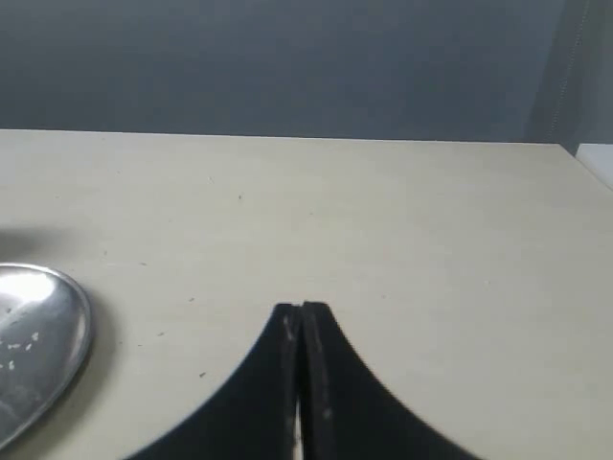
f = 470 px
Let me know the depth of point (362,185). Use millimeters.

~551 millimeters

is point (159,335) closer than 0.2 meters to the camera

No

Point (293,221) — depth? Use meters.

~0.484 meters

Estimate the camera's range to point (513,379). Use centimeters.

~32.6 centimeters

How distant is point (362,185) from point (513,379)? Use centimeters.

~27.8 centimeters

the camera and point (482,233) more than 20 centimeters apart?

Yes

